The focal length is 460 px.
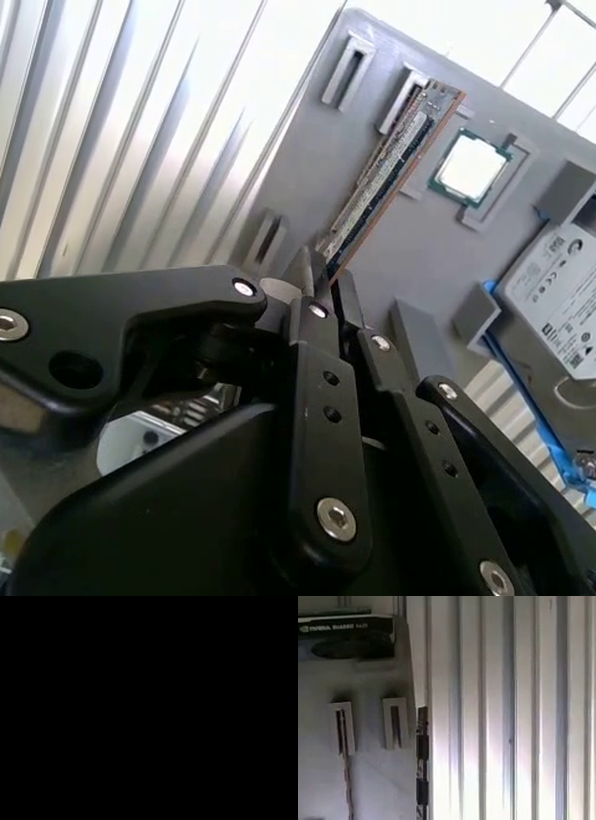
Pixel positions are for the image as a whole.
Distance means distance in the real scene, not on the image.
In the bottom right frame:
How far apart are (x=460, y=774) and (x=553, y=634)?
0.398ft

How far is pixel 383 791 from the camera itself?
0.317 meters

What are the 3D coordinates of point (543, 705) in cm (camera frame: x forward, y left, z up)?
(34.5, -6.9, 0.1)

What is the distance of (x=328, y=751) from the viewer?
0.310m

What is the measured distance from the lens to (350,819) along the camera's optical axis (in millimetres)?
310

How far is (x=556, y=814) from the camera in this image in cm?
34.7

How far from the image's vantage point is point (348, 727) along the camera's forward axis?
0.302 meters

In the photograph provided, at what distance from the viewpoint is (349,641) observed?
0.255 metres

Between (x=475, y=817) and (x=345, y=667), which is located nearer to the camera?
(x=345, y=667)

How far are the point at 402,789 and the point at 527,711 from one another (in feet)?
0.348

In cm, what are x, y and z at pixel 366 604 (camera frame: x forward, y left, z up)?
(32.2, 5.6, 7.2)

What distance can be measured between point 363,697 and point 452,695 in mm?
64

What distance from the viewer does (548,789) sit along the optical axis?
1.134ft

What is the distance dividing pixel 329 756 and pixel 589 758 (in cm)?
19.1

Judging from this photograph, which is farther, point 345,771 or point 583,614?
point 583,614

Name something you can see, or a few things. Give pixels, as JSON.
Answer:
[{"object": "ram", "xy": [421, 775]}]

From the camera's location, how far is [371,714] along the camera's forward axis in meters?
0.316
